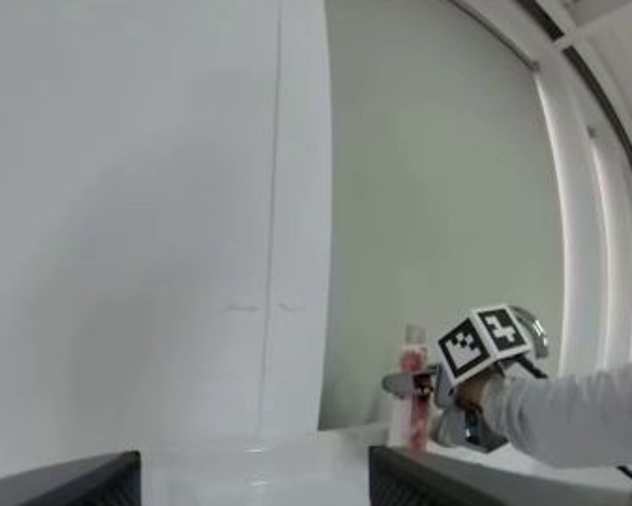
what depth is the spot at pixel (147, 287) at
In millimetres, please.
Its depth is about 313 mm.
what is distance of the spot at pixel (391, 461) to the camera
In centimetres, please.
About 7.0 cm.
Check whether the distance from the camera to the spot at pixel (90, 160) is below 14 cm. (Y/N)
N.
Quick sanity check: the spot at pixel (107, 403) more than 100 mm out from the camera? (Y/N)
Y.
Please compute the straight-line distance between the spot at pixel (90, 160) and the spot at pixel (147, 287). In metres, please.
About 0.196 m, straight-line.
